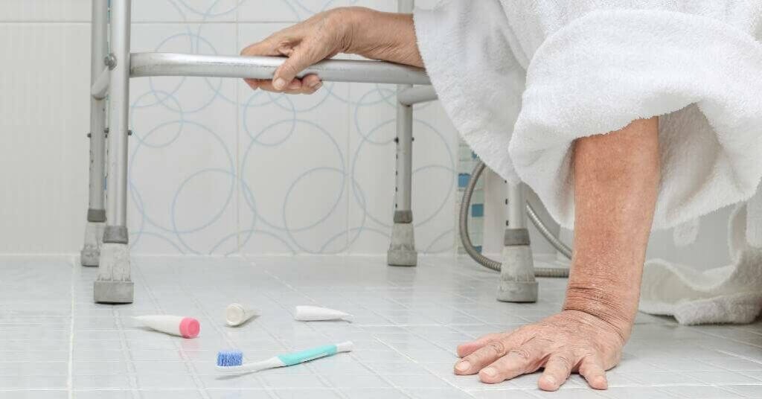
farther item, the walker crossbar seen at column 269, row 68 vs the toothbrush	walker crossbar
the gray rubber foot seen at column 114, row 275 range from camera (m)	1.9
